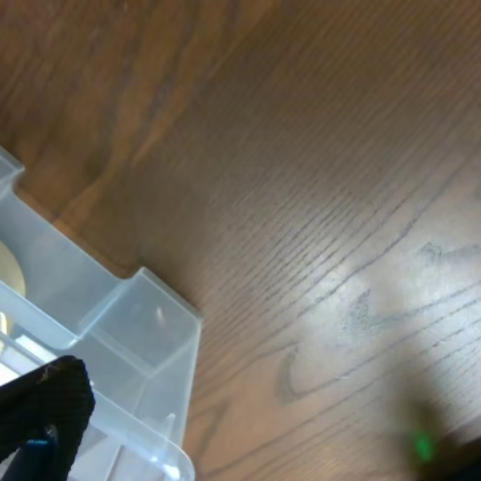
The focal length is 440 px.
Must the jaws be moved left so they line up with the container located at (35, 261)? Yes.
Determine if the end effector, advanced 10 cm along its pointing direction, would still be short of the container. Yes.
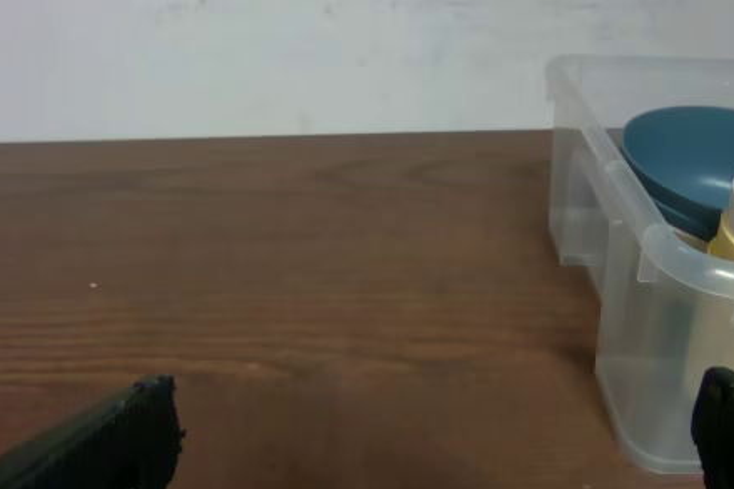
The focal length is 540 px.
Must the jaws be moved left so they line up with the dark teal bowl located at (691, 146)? No.
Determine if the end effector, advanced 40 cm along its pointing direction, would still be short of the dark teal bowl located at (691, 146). No.
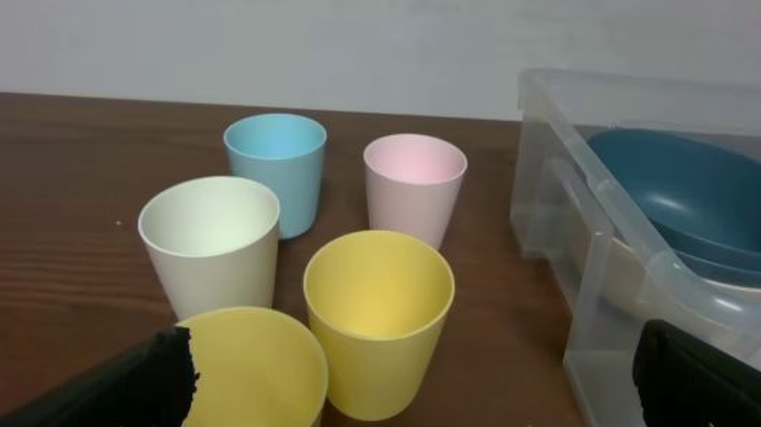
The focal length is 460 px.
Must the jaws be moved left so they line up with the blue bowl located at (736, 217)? No.
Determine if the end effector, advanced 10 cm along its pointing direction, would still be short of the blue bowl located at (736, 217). Yes.
